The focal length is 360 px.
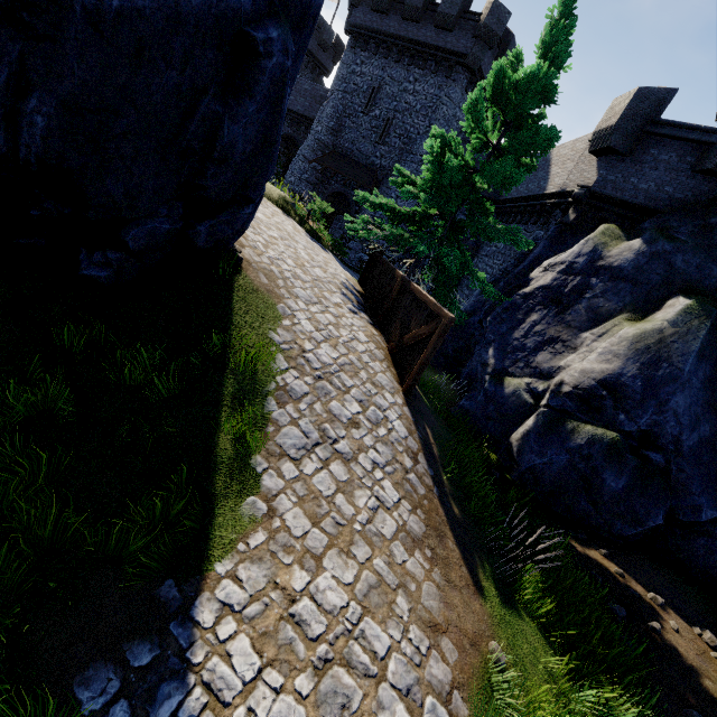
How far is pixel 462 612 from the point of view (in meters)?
4.60

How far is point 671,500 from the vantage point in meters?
8.44

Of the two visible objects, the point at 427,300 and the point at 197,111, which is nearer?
the point at 197,111

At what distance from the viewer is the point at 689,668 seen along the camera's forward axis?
19.5 feet

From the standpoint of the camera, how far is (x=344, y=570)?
420 centimetres

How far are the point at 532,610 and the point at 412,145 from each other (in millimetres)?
26446

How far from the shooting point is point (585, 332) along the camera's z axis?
1049cm

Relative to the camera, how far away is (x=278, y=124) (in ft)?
15.5

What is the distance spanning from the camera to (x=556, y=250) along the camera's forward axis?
13.9 meters

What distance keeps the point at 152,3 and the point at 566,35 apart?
12170mm

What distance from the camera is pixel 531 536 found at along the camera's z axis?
745 centimetres

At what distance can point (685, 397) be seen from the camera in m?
8.45

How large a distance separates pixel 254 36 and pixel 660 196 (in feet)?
46.0

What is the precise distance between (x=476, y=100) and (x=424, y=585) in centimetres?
1230

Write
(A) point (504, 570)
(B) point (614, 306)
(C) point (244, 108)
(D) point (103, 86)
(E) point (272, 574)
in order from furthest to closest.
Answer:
(B) point (614, 306), (A) point (504, 570), (C) point (244, 108), (E) point (272, 574), (D) point (103, 86)

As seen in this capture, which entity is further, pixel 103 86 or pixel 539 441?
pixel 539 441

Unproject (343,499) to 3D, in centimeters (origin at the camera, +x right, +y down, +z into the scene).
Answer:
(-21, 195, 497)

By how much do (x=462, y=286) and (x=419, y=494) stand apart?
65.4ft

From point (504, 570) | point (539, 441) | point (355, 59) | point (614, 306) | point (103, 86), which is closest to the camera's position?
point (103, 86)

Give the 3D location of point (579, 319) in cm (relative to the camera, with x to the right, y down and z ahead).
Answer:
(661, -115, 1071)

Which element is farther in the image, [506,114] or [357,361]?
[506,114]

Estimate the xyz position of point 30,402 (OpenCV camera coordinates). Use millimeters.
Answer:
(-4056, 548, 4438)

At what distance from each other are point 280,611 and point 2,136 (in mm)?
5086
